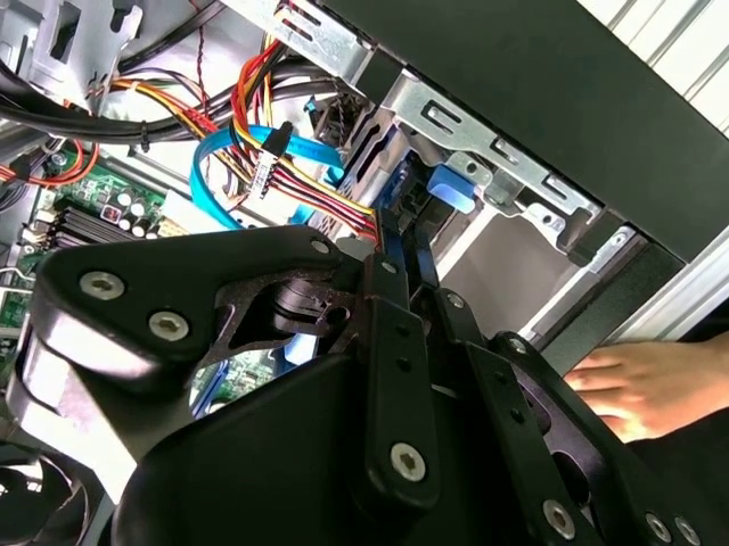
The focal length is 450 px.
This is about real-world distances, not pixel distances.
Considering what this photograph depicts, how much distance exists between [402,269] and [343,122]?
0.159 m

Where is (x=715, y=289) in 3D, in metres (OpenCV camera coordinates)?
(0.315, 0.017, 0.398)

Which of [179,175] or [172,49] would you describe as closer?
[172,49]

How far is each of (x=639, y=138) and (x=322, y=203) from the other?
4.05 inches

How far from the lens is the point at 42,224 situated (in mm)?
279

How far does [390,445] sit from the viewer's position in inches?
2.62

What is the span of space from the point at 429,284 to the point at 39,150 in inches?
10.23

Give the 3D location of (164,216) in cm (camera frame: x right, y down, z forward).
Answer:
(-13.6, -3.7, 30.7)

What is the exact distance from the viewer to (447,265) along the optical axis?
0.177 meters

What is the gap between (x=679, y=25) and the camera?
0.948 ft

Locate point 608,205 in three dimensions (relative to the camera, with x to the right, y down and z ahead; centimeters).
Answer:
(8.0, -2.1, 14.6)

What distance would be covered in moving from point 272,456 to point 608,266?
146 mm

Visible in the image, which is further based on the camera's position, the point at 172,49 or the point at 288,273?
the point at 172,49

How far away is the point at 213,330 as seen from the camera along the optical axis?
0.076 m

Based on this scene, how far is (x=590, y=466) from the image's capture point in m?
0.093

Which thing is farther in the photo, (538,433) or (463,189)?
(463,189)

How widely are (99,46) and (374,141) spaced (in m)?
0.140

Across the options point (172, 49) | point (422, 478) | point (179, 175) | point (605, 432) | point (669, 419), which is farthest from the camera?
point (669, 419)

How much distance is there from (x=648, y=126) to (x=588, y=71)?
0.091 feet

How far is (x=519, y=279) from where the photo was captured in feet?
0.703

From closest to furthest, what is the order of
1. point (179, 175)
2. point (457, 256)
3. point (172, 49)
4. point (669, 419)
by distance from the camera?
point (457, 256) → point (172, 49) → point (179, 175) → point (669, 419)

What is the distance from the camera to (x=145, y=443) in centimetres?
6.6

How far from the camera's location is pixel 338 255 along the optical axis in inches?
4.50
